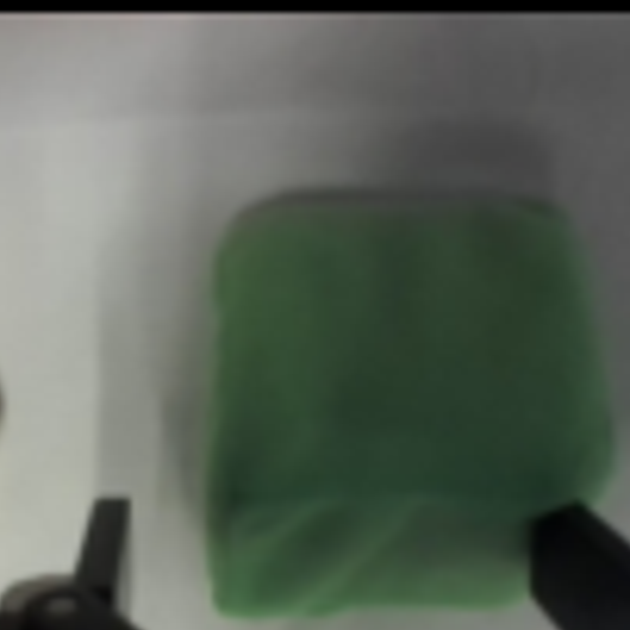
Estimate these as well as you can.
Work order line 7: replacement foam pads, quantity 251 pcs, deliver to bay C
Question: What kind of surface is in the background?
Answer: It is a plain, pale grey or whitish surface with soft shadows on it.

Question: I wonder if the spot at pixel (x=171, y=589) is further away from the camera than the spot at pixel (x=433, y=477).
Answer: Yes.

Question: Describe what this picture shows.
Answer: A blurry close-up shows a soft-looking green object, roughly square with rounded corners, on a pale surface, with two black gripper fingers at the bottom edge.

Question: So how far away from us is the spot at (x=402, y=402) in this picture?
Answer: ~141 millimetres.

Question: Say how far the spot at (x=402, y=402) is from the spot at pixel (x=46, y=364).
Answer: ~96 millimetres.

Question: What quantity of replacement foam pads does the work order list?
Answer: 251 pcs

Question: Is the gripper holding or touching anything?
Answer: The right finger appears to be against or just over the lower right corner of a green, block-like object, while the left finger is clear of it.

